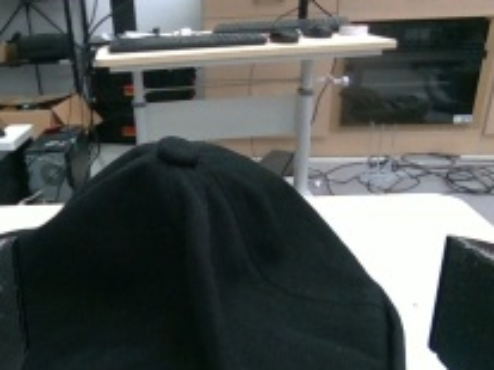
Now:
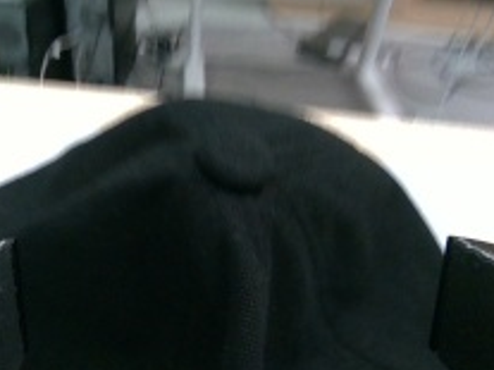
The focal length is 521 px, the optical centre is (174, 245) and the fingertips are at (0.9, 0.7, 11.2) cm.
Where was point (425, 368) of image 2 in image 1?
[329, 295]
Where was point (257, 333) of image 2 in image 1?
[206, 255]
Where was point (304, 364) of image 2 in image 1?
[243, 287]
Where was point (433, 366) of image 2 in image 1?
[333, 292]
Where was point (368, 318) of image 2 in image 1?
[286, 271]
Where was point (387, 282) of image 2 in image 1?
[296, 244]
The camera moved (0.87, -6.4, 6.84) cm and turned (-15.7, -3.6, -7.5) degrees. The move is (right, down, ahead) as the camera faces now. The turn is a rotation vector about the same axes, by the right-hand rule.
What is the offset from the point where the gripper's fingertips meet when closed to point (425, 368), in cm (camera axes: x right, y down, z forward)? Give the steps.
Same point in image 1: (329, 295)
Lens distortion: small
Corrected for the turn = (329, 295) rotated by (15.7, 3.6, 7.5) degrees = (368, 174)
Parallax in y = 174 - 368 = -194 px
Pixels from centre = 174 - 245 = -71 px
Depth = (focal length * move down - pixels from centre * move ahead) / parallax = (521 * (-6.4) - (-71) * 6.84) / (-194) = (-3334.4 - (-485.64)) / (-194) = -2848.76 / (-194) = 14.7 cm
Right of the camera = (x - centre x) * depth / focal length = (425 - 174) * 14.7 / 521 = 7.1 cm
Down from the camera = (y - centre y) * depth / focal length = (368 - 245) * 14.7 / 521 = 3.5 cm
Offset = (right, down, depth) - fingertips = (7.1, 3.5, 14.7) - (0.9, 0.7, 11.2) = (6.2, 2.8, 3.5) cm
Would closing now pinch that exact spot? no
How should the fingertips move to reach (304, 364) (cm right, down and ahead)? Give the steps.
Same point in image 1: (243, 287)
Lens distortion: small
Corrected for the turn = (243, 287) rotated by (15.7, 3.6, 7.5) degrees = (281, 154)
Parallax in y = 154 - 364 = -210 px
Pixels from centre = 154 - 245 = -91 px
Depth = (focal length * move down - pixels from centre * move ahead) / parallax = (521 * (-6.4) - (-91) * 6.84) / (-210) = (-3334.4 - (-622.44)) / (-210) = -2711.96 / (-210) = 12.9 cm
Right of the camera = (x - centre x) * depth / focal length = (304 - 174) * 12.9 / 521 = 3.2 cm
Down from the camera = (y - centre y) * depth / focal length = (364 - 245) * 12.9 / 521 = 2.9 cm
Offset = (right, down, depth) - fingertips = (3.2, 2.9, 12.9) - (0.9, 0.7, 11.2) = (2.3, 2.2, 1.7) cm
Would closing now pinch that exact spot? no
